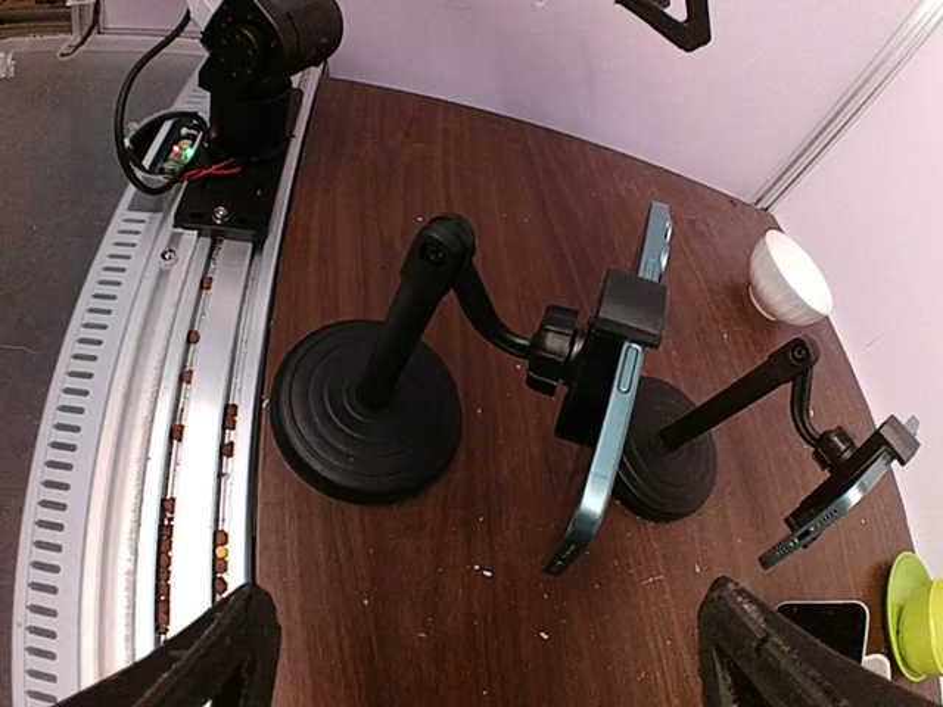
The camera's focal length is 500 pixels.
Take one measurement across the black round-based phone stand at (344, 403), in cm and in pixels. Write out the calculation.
Physical size ≈ 11.1 cm
Edges: (277, 371), (452, 456)
Apparent size = √((452 - 277)² + (456 - 371)²) = 195 px
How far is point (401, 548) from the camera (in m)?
0.252
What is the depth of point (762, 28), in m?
0.485
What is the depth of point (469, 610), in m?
0.246
